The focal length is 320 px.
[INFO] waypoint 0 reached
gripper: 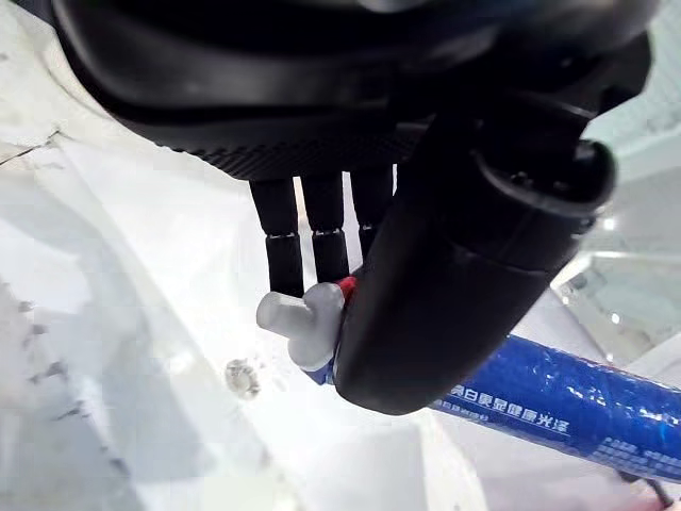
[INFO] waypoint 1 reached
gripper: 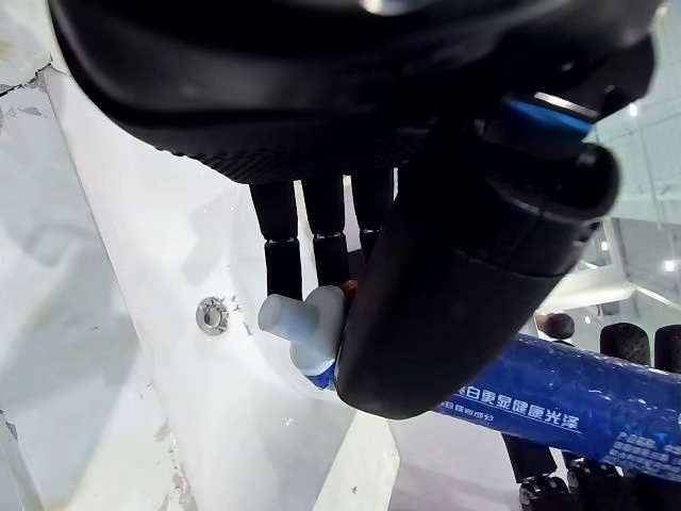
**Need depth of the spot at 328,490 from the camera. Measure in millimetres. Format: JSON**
{"value_mm": 400}

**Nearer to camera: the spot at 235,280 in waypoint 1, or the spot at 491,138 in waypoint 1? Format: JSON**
{"value": "spot at 491,138 in waypoint 1"}

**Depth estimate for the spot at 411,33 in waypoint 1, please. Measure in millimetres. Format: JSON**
{"value_mm": 42}

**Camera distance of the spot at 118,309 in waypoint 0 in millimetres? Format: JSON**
{"value_mm": 194}

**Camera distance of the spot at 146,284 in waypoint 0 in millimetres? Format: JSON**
{"value_mm": 224}

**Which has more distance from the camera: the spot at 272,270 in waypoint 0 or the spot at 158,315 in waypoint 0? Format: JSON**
{"value": "spot at 158,315 in waypoint 0"}

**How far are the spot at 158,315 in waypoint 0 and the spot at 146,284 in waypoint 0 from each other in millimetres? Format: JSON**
{"value_mm": 27}

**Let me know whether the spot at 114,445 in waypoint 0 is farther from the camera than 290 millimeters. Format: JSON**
{"value": false}

